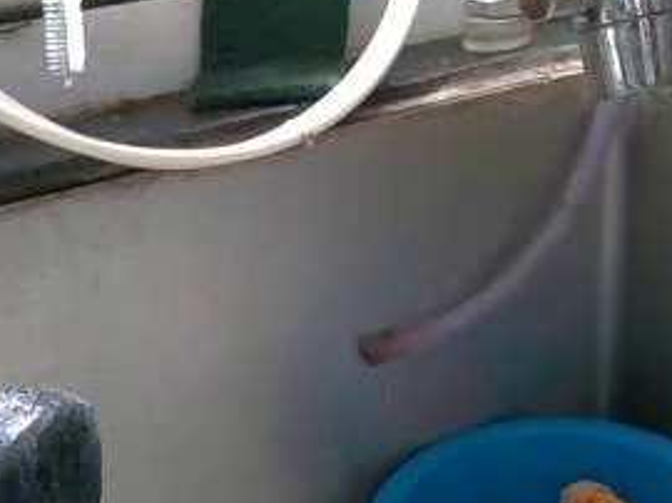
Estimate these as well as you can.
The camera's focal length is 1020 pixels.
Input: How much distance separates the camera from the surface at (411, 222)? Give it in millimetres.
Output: around 440 millimetres
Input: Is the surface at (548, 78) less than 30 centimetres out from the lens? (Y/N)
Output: N
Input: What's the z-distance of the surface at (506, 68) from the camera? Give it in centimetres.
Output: around 44.3 centimetres
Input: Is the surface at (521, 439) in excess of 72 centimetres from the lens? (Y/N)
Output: N
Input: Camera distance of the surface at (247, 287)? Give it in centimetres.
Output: around 41.8 centimetres
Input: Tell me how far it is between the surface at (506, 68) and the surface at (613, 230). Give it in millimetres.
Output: around 97 millimetres
